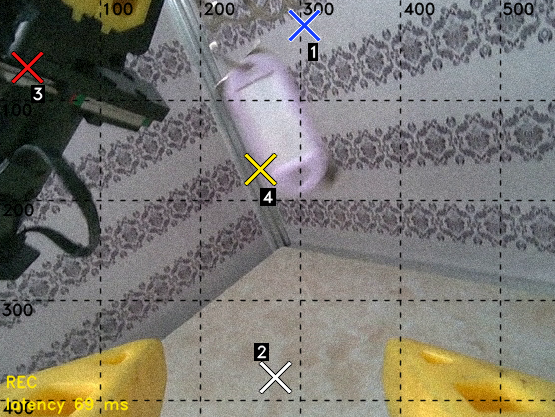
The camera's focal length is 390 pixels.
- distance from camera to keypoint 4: 90.6cm
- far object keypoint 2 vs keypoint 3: keypoint 2
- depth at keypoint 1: 62.2cm
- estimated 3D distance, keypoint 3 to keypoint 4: 76.7cm
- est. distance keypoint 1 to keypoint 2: 53.7cm
